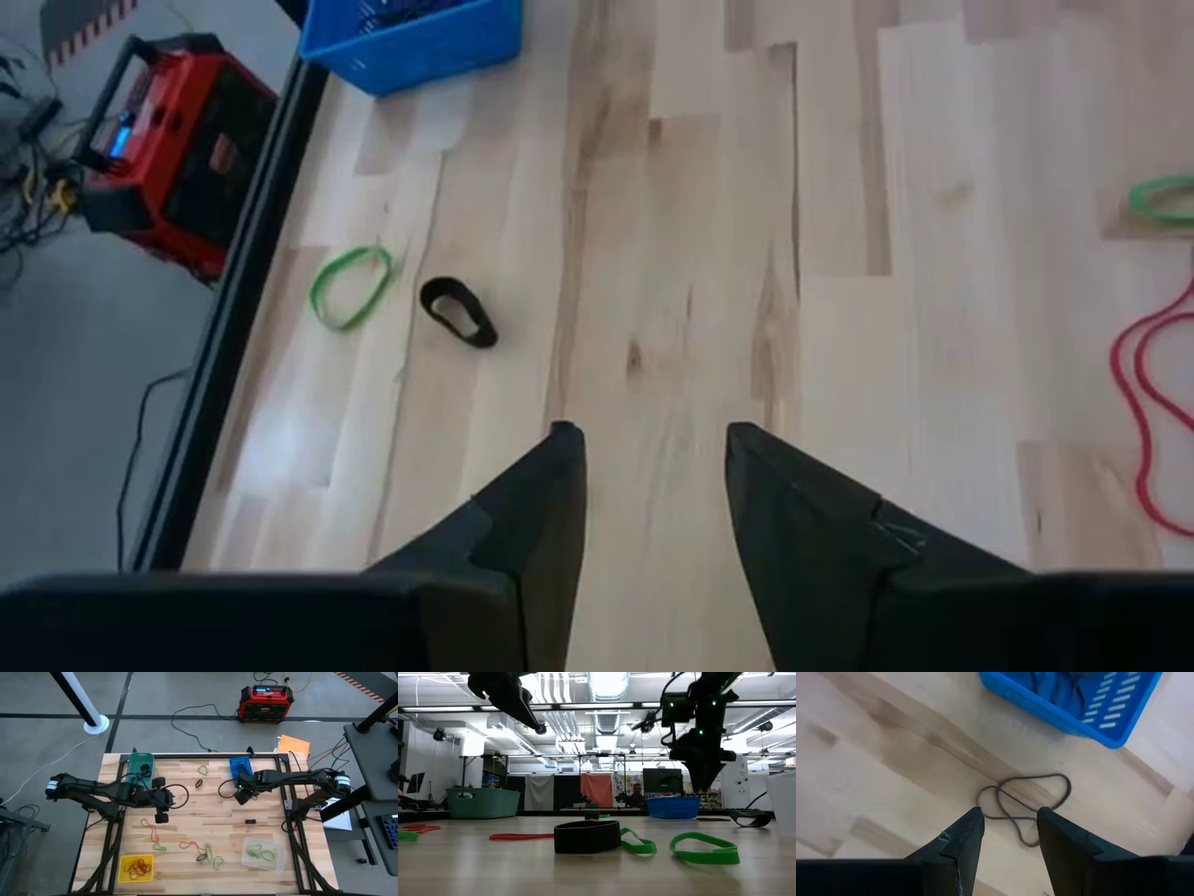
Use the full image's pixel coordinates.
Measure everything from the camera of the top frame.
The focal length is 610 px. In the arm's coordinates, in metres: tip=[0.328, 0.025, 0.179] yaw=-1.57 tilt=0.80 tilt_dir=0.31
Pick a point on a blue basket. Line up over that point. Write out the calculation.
Blue basket: at (414, 38)
Spot straight below the gripper: (750, 540)
Error right in the image ≈ -0.182 m
Error up in the image ≈ 0.313 m
Image right, in the arm's axes = (cos(yaw), sin(yaw)) = (cos(-1.57), sin(-1.57)) = (0.001, -1.000)
Image up, in the arm's axes = (-sin(yaw), cos(yaw)) = (1.000, 0.001)
Move = error right × image right + error up × image up = -0.182 × (0.001, -1.000) + 0.313 × (1.000, 0.001) = (0.313, 0.182) m
New position = tip + move = (0.328, 0.025) + (0.313, 0.182) = (0.641, 0.207) m
Distance to move = √(0.313² + 0.182²) = 0.362 m
Lined up before moving (within 0.02 m)? 0.362 ≥ 0.02, so no
